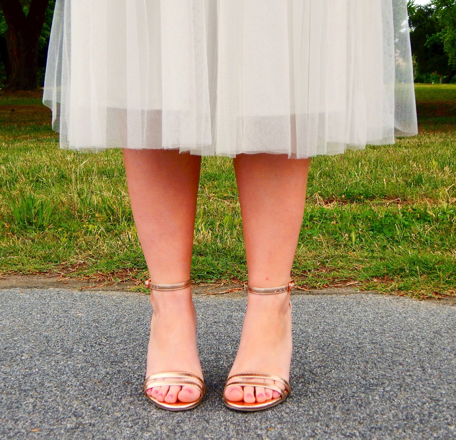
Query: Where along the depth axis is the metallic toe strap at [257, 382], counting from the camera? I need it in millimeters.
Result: 1048 mm
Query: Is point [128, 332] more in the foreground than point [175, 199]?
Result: no
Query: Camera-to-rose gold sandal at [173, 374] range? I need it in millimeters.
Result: 1066 mm
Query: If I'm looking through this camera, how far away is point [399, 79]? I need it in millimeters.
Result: 1166 mm
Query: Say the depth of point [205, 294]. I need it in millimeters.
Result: 1476 mm
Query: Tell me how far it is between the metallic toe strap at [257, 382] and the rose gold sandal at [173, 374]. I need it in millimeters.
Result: 123 mm
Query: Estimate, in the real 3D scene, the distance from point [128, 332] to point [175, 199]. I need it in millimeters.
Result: 314 mm
